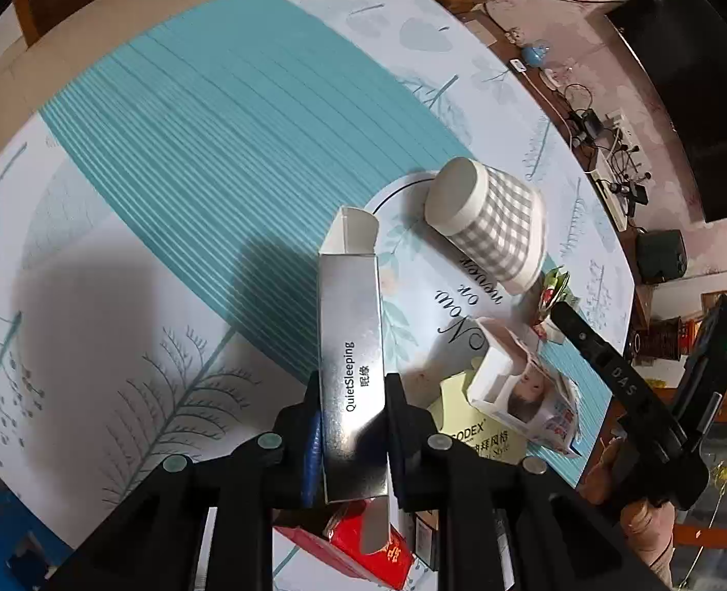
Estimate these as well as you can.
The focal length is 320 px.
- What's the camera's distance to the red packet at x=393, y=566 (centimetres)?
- approx. 13.1 centimetres
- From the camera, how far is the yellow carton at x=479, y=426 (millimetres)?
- approx. 178 millimetres
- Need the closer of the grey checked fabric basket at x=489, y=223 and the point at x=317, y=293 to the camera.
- the point at x=317, y=293
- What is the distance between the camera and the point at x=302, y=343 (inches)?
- approx. 6.5 inches
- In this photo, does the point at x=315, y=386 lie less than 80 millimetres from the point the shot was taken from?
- no
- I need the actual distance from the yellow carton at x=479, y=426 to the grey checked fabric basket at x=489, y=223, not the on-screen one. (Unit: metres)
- approx. 0.124 metres
